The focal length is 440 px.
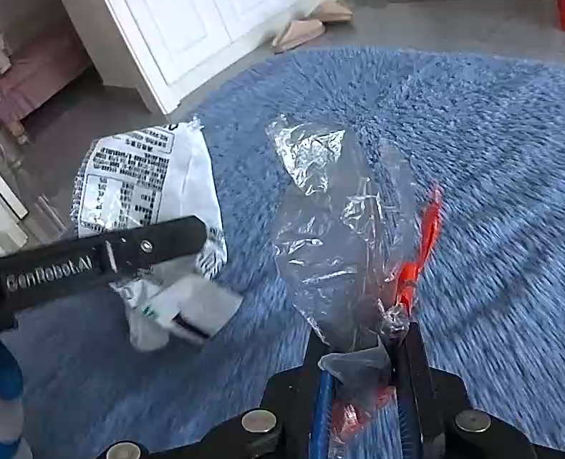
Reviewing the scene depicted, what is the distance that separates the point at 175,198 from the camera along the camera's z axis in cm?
19.9

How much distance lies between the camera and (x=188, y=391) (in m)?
0.18

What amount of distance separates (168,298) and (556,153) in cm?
19.7

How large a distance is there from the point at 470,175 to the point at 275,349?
0.410ft

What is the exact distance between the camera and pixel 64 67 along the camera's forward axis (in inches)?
116.48

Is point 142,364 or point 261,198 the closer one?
point 142,364

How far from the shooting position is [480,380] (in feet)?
0.44

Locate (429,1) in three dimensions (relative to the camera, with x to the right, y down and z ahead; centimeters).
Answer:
(60.5, -100.3, 167.5)

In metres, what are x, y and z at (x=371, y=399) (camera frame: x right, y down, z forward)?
(0.021, 0.044, 0.106)

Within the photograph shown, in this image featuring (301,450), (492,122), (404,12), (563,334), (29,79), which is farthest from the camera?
(29,79)

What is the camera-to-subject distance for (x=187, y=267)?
7.70 inches

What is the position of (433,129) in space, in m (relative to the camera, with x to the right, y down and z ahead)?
(0.085, -0.057, 0.239)

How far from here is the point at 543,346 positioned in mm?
132

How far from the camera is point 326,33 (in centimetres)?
179.2

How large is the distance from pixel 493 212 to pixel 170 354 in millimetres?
164

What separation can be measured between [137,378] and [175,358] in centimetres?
2.4

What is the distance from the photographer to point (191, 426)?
17.0 cm

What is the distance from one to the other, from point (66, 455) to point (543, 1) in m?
1.88

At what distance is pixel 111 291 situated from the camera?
0.26 m

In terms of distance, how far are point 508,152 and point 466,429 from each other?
6.85 inches

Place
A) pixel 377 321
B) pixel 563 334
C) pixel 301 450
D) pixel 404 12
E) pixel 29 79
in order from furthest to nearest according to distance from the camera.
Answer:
pixel 29 79
pixel 404 12
pixel 563 334
pixel 377 321
pixel 301 450

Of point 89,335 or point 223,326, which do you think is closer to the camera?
point 223,326

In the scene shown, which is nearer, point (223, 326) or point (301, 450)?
point (301, 450)
